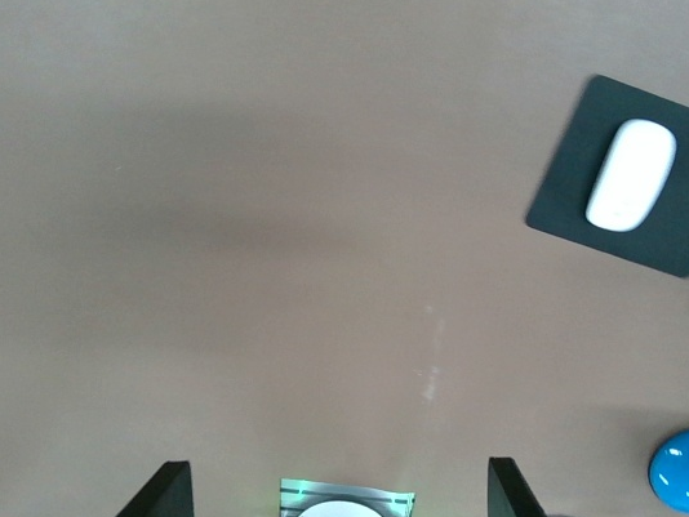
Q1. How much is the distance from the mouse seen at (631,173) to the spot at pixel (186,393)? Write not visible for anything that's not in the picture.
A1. ~588 mm.

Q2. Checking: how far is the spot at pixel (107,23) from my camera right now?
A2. ~498 mm.

